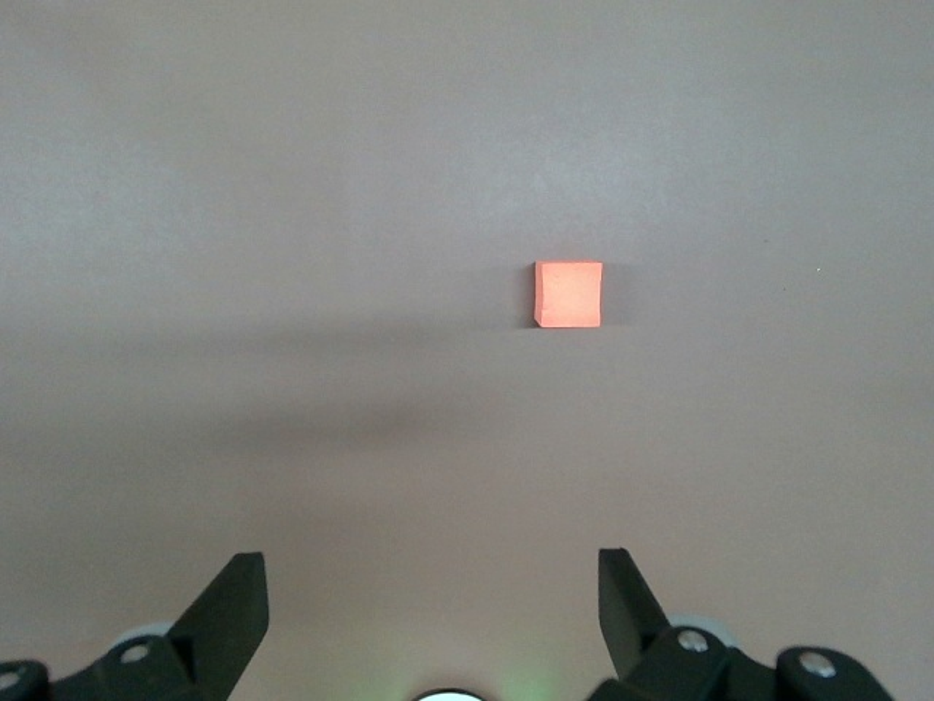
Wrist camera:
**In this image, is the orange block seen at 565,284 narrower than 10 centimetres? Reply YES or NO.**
YES

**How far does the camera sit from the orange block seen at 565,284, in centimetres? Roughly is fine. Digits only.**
58

